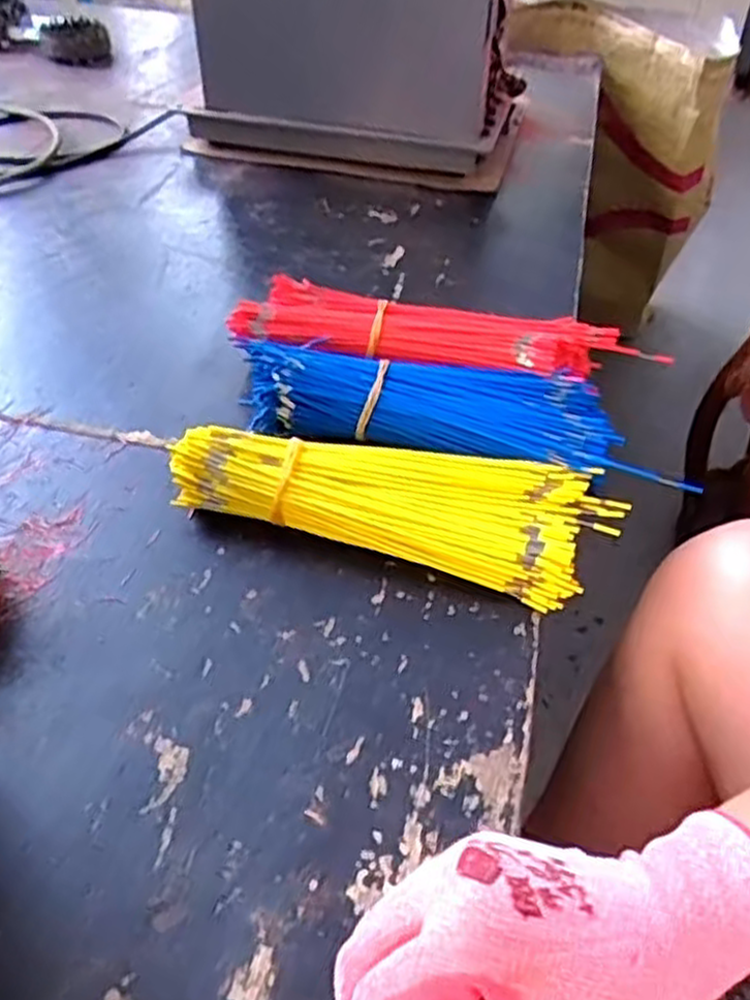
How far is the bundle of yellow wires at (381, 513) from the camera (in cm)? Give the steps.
Edges: (176, 440), (576, 557)
Physical size: about 25.4 cm
Size in pixels = sqrt((576 - 176)^2 + (557 - 440)^2) = 417 px
Focal length: about 810 px
Distance from the camera = focal length * physical size / size in pixels = 810 * 25.4 / 417 = 49.3 cm
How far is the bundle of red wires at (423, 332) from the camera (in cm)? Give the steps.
Edges: (241, 302), (671, 363)
Physical size: about 32.3 cm
Size in pixels = sqrt((671 - 241)^2 + (363 - 302)^2) = 434 px
Distance from the camera = focal length * physical size / size in pixels = 810 * 32.3 / 434 = 60.3 cm
